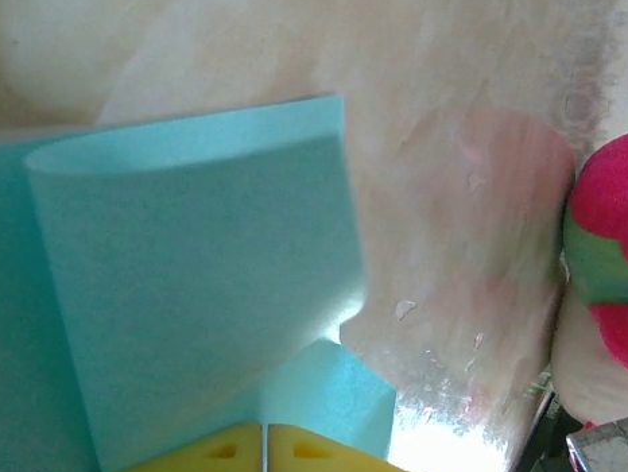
**Question:** how much deeper in the frame is the spot at (383,258) than the spot at (143,457)
I need it in inches. Number only.
**Answer:** 2.2

**Question:** So how far is the spot at (514,382) from the paper @ (194,279) in inches? Number only.
**Answer:** 10.1

**Question:** What's nearer the camera in this picture, the spot at (93,389) or the spot at (530,424)?
**Answer:** spot at (93,389)

